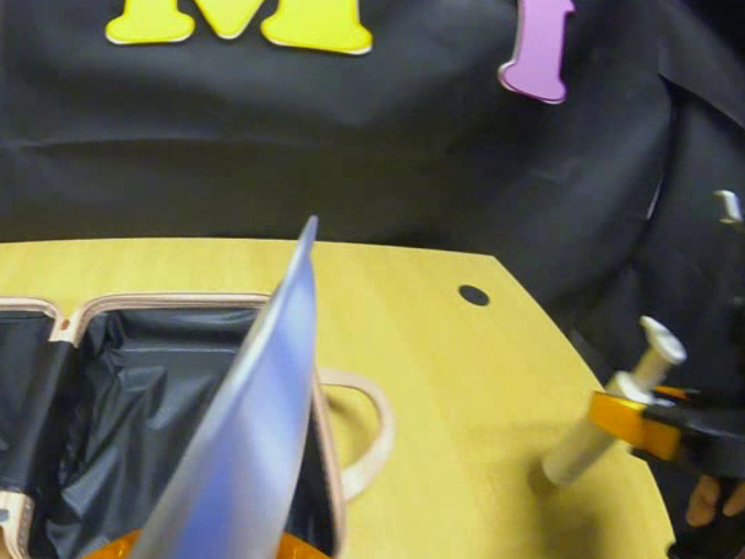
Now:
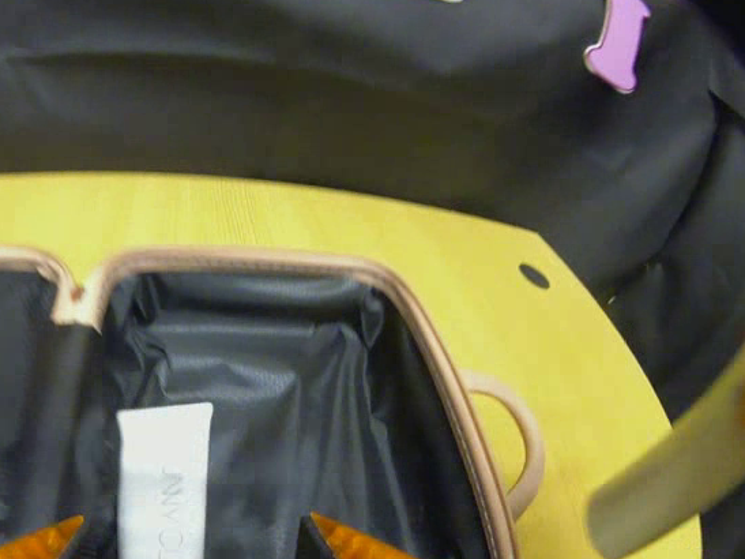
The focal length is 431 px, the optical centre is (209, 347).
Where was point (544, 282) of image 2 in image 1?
[483, 300]
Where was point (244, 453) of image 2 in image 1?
[172, 427]
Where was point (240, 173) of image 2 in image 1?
[208, 231]
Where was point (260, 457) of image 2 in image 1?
[183, 430]
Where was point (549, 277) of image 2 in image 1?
[492, 294]
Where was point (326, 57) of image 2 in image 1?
[259, 131]
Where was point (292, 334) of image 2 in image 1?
[216, 350]
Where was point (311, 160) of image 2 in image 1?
[263, 215]
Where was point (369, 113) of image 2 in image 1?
[305, 172]
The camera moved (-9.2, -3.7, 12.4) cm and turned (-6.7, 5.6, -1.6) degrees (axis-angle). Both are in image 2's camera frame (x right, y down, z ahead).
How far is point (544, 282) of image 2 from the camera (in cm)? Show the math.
Same point in image 1: (483, 300)
Lens distortion: too large to triangulate
Depth by eye ≈ 44.7 cm
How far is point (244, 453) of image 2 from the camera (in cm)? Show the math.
Same point in image 1: (172, 427)
Lens distortion: too large to triangulate
Depth by eye ≈ 25.0 cm
